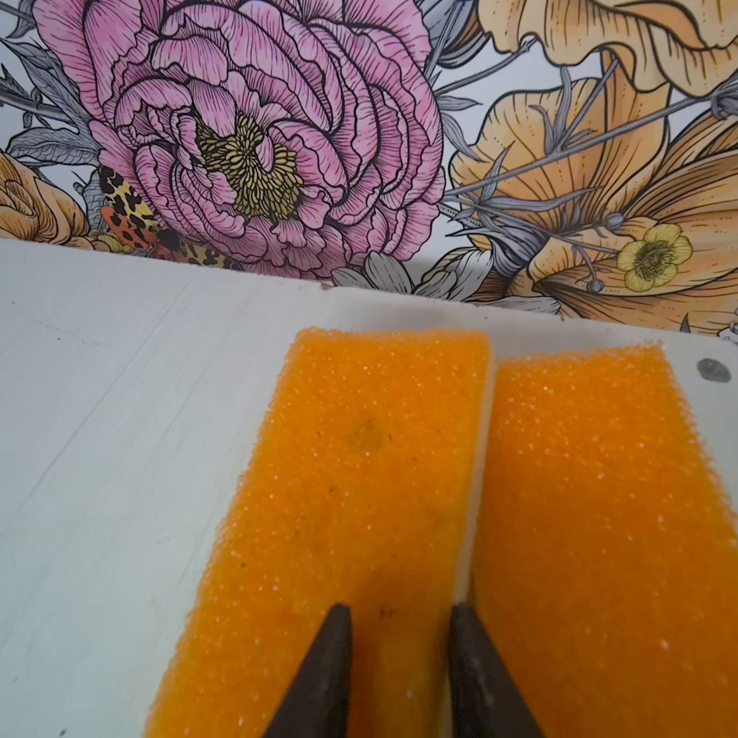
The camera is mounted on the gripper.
Question: From the camera, which is not to the right of the other, the straddled orange sponge located at x=625, y=611 or the orange rectangular sponge located at x=346, y=518?
a: the straddled orange sponge b: the orange rectangular sponge
Answer: b

Question: Held up as a printed transparency and seen from its reverse side, which side of the orange rectangular sponge located at x=346, y=518 would the straddled orange sponge located at x=625, y=611 be on, left or right?
a: left b: right
Answer: a

